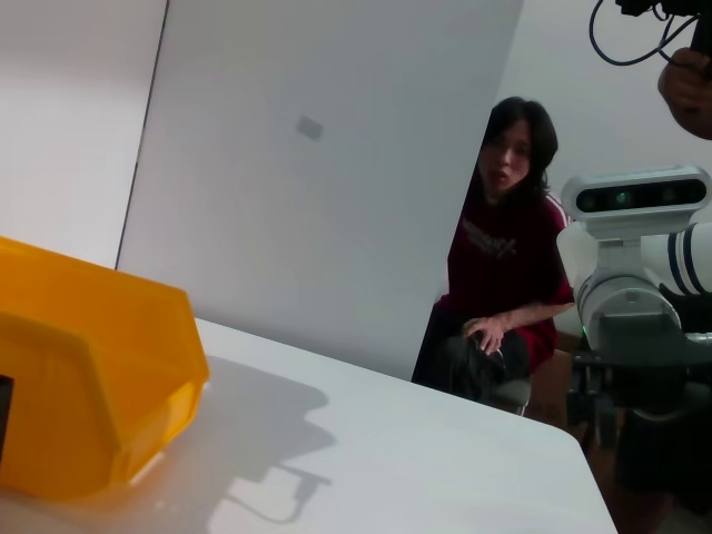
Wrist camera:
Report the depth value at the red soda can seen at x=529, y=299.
This photo doesn't show any red soda can.
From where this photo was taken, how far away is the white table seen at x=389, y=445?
Approximately 62.5 centimeters
